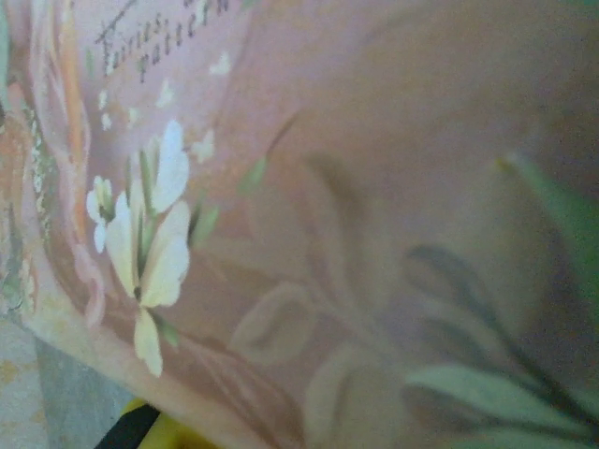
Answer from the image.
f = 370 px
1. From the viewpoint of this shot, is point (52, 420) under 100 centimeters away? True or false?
true
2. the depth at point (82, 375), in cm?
Looking through the camera, point (82, 375) is about 34.2 centimeters away.
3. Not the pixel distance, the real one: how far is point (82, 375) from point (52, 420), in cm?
Taking depth into account, point (82, 375) and point (52, 420) are 15.1 centimeters apart.
